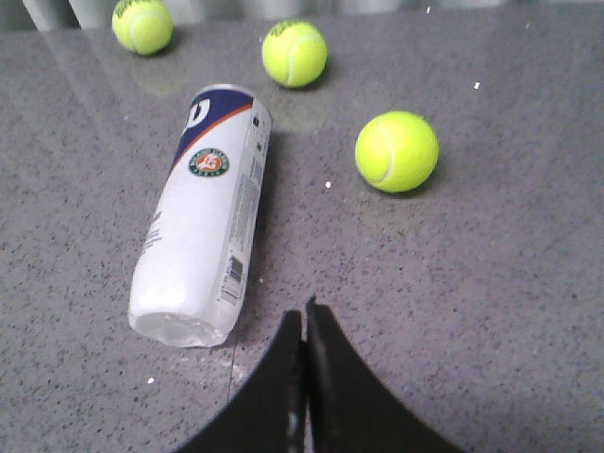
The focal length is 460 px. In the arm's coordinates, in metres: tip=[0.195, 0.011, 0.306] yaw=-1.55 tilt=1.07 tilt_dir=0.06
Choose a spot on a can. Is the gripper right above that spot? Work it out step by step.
Can: pixel (190, 278)
Spot straight below the gripper: below the picture
Offset right in the picture ≈ -0.080 m
Offset up in the picture ≈ 0.103 m
Picture right, in the arm's axes = (cos(yaw), sin(yaw)) = (cos(-1.55), sin(-1.55)) = (0.021, -1.000)
Picture up, in the arm's axes = (-sin(yaw), cos(yaw)) = (1.000, 0.021)
Move = offset right · picture right + offset up · picture up = -0.080 · (0.021, -1.000) + 0.103 · (1.000, 0.021) = (0.101, 0.082) m
Target = tip + move = (0.195, 0.011) + (0.101, 0.082) = (0.296, 0.093) m
Length of the move = √(0.101² + 0.082²) = 0.130 m
Lined up (within 0.02 m)? 0.130 ≥ 0.02, so no
